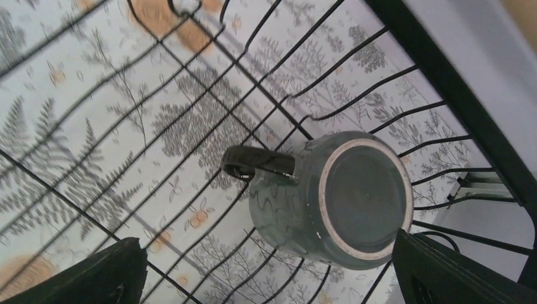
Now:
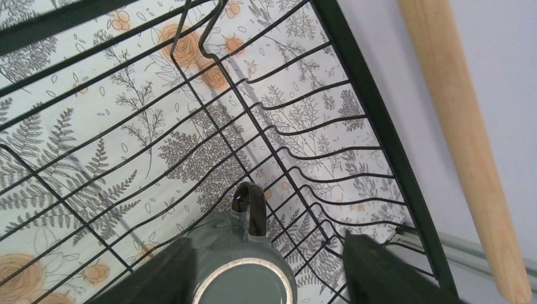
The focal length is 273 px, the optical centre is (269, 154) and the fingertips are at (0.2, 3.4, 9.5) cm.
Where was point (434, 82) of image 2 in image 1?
out of view
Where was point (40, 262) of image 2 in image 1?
[50, 261]
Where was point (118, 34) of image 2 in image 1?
[83, 12]
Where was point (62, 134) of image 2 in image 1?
[48, 126]
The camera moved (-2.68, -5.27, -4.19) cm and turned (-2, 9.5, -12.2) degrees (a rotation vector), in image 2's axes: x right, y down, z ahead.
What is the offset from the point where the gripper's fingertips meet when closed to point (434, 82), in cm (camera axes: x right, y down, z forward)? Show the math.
Same point in image 1: out of view, so can't triangulate
Depth ~ 13.1 cm
Right of the camera = (x - centre x) * depth / focal length = (434 - 269) * 13.1 / 273 = 7.9 cm
Down from the camera = (y - centre y) * depth / focal length = (82 - 154) * 13.1 / 273 = -3.5 cm
Offset = (right, down, depth) - fingertips = (7.9, -3.5, 13.1) - (0.2, 3.4, 9.5) = (7.7, -6.9, 3.6) cm
Between the fingers? no
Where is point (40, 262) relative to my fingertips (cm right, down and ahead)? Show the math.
Same point in image 1: (50, 261)
Lens distortion: small
Corrected for the turn = (50, 261) rotated by (2, -9.5, 12.2) degrees = (-55, 206)
Disparity in x = -55 - 40 = -95 px
Pixels from centre = -55 - 269 = -324 px
Depth = (focal length * move right - pixels from centre * move ahead) / disparity = (273 * (-2.68) - (-324) * (-4.19)) / (-95) = (-731.64 - 1357.56) / (-95) = -2089.2 / (-95) = 22.0 cm
Right of the camera ~ -18.7 cm
Down from the camera ~ 8.8 cm
Offset = (right, down, depth) - fingertips = (-18.7, 8.8, 22.0) - (0.2, 3.4, 9.5) = (-18.9, 5.4, 12.5) cm
Between the fingers? no
